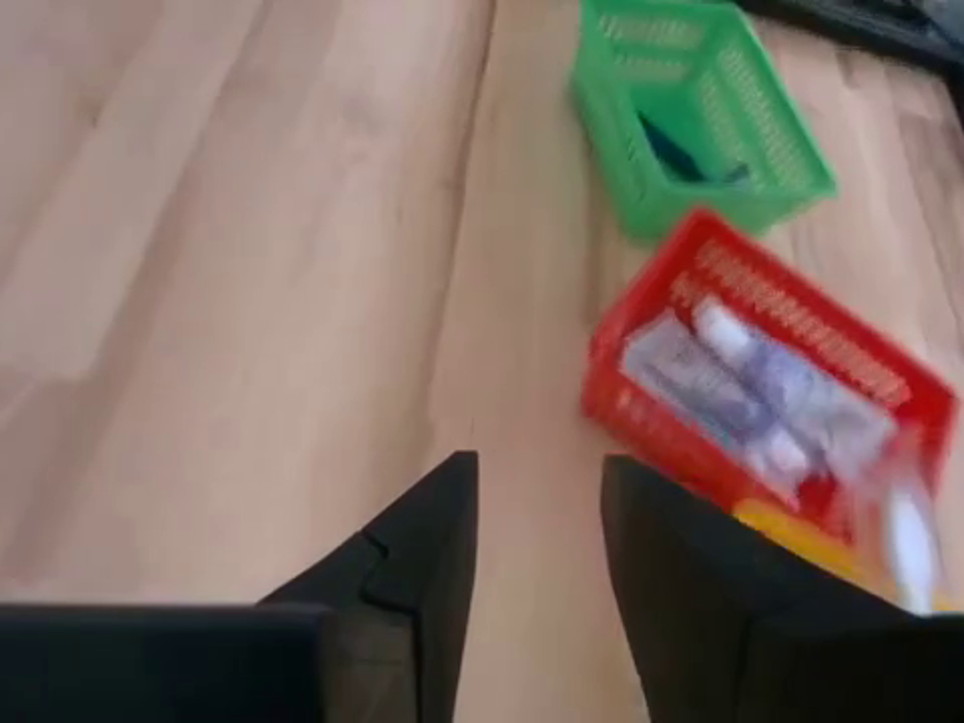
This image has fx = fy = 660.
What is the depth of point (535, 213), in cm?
35.5
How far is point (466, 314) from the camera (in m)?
0.314
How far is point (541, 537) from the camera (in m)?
0.272
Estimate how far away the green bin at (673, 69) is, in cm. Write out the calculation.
Actual span ≈ 11.8 cm
Opposite edges: (592, 145), (777, 76)
Span in pixels = √((777 − 592)² + (145 − 76)²) = 197 px
Depth = focal length × actual span / span in pixels = 660 × 11.8 / 197 = 39.5 cm
